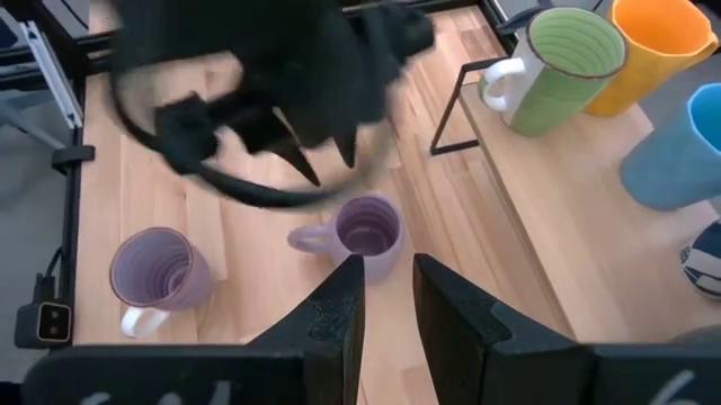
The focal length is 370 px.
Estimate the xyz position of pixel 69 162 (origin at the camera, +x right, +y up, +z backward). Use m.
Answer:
(-0.432, 0.063, -0.544)

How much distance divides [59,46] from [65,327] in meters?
0.426

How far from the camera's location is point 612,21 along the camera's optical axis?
335 millimetres

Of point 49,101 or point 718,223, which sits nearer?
point 718,223

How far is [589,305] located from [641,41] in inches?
11.01

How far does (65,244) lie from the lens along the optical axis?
49.2cm

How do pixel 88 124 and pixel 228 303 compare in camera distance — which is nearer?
pixel 228 303

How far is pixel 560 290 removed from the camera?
1.086ft

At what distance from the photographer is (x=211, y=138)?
0.206m

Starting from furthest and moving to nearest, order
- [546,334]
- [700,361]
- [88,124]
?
[88,124]
[546,334]
[700,361]

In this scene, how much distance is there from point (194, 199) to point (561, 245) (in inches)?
18.43

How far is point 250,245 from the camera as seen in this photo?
19.61 inches

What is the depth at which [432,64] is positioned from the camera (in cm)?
64.1

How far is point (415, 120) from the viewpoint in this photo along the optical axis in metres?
0.590

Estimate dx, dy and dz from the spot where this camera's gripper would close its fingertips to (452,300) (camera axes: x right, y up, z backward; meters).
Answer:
(0.009, -0.001, 0.034)

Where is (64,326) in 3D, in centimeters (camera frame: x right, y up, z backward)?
(-35.0, -14.7, -43.4)

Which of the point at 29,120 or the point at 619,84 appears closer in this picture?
the point at 619,84

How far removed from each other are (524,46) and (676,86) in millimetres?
1917

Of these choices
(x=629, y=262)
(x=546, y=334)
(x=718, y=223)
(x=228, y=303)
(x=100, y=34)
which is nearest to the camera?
(x=546, y=334)

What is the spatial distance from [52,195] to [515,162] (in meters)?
1.725

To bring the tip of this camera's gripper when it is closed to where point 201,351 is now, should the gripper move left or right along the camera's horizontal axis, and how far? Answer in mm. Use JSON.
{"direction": "left", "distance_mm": 26}

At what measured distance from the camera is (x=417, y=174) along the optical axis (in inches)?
21.57

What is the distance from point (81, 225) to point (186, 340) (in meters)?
0.232

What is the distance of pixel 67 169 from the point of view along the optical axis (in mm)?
548

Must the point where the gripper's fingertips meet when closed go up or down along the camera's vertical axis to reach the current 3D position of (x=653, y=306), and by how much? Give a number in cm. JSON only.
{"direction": "down", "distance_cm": 7.3}

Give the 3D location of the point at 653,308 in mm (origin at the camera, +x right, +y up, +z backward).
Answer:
(266, -94, -324)

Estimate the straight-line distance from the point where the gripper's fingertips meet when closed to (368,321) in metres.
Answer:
0.371
